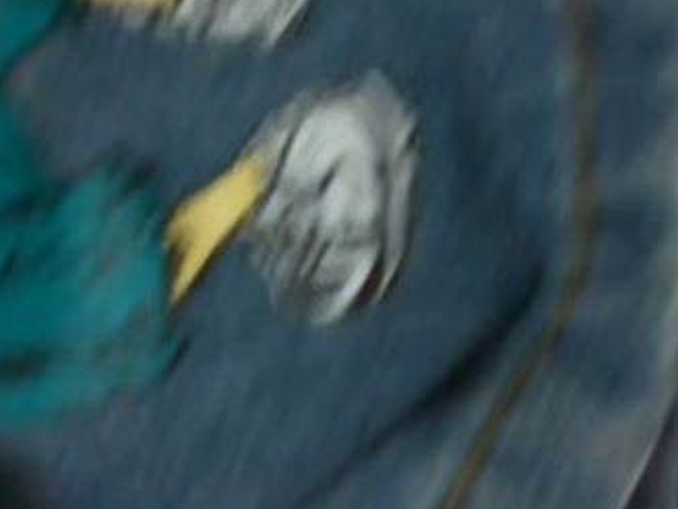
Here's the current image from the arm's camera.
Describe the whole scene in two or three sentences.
A blurry close-up shows dark blue denim with a curved line of golden-brown stitching on the right. A mottled grey and white shape with a yellow part beside it is near the middle, and a teal shape is on the left. Part of another whitish and yellow shape is cut off at the top.
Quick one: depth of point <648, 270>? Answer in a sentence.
Point <648, 270> sits about 13.7 cm away.
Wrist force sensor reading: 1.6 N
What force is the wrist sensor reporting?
The wrist sensor is reporting 1.6 N.
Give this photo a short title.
Teal, yellow and white on blue denim
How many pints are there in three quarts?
Six pints
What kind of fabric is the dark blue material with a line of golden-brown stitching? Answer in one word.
Denim
